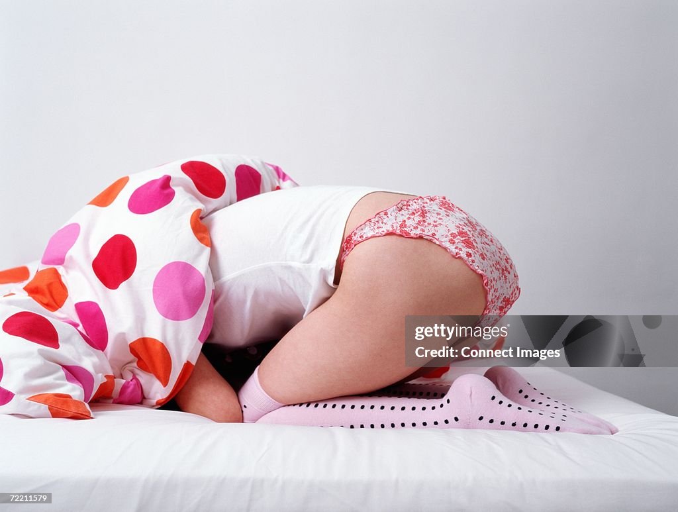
lens-to-woman seen at <359, 315> distance: 5.1 feet
dist the pink knee-high sock seen at <433, 411> to the white t-shirt seen at <276, 259>: 1.3 feet
sensor-to-surface at <461, 279> distance: 5.1 feet
the pink knee-high sock seen at <433, 411> range from camera: 5.1 feet
greater camera distance (the surface at <530, 418>, the surface at <176, 182>): The surface at <176, 182>
range to the white t-shirt: 5.4 feet
